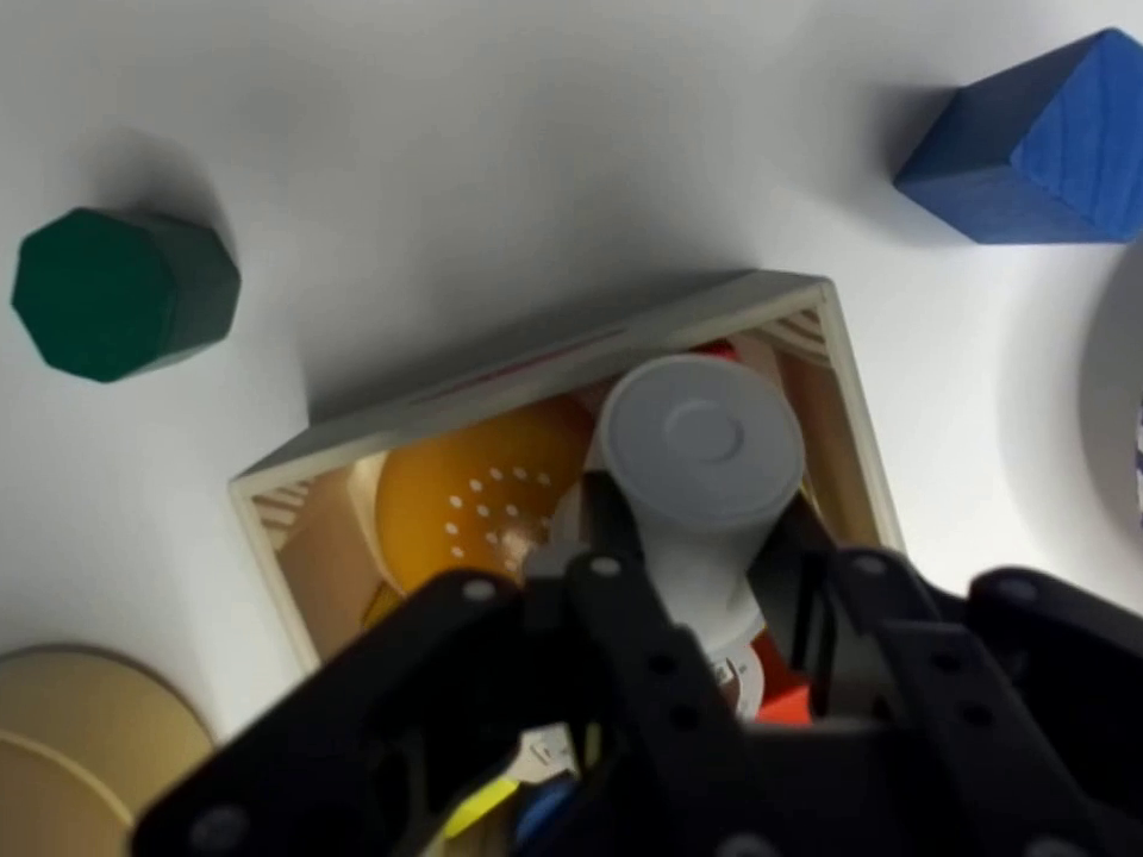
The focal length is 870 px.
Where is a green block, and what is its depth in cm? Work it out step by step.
Pixel: (125, 296)
Edge pixels: (11, 293), (238, 298)
Apparent span = sqrt((238 - 11)^2 + (298 - 293)^2) = 227 px
Real span: about 5.3 cm
Distance = focal length * real span / apparent span = 870 * 5.3 / 227 = 20.3 cm
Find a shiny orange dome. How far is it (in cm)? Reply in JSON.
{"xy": [476, 494], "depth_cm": 21.9}
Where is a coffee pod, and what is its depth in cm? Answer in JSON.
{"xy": [704, 435], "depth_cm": 15.4}
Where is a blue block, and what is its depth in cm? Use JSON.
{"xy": [1078, 149], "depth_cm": 16.6}
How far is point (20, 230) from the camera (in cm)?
23.3
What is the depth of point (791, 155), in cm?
22.4
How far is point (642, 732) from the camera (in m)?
0.086
